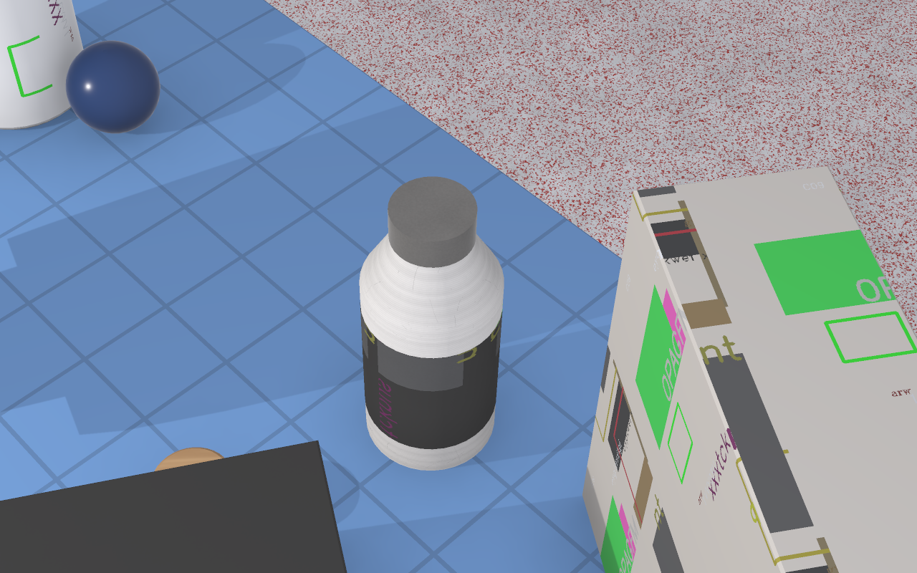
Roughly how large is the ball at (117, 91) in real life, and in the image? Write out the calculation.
True size: about 4.2 cm
Opposite edges: (79, 53), (146, 120)
Apparent size = sqrt((146 - 79)^2 + (120 - 53)^2) = 95 px
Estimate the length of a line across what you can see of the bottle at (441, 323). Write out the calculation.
True size: about 5.0 cm
Opposite edges: (361, 319), (501, 327)
Apparent size = sqrt((501 - 361)^2 + (327 - 319)^2) = 140 px
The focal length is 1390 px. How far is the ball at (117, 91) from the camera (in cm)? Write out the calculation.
Distance = focal length * true size / apparent size = 1390 * 4.2 / 95 = 61.5 cm
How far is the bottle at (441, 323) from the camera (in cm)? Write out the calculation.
Distance = focal length * true size / apparent size = 1390 * 5.0 / 140 = 49.6 cm
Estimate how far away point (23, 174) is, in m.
0.64
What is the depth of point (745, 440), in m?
0.35
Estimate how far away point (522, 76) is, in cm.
178.6
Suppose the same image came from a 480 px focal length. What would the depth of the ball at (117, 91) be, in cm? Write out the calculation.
Distance = focal length * true size / apparent size = 480 * 4.2 / 95 = 21.2 cm
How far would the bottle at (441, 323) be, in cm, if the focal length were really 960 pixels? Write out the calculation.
Distance = focal length * true size / apparent size = 960 * 5.0 / 140 = 34.3 cm
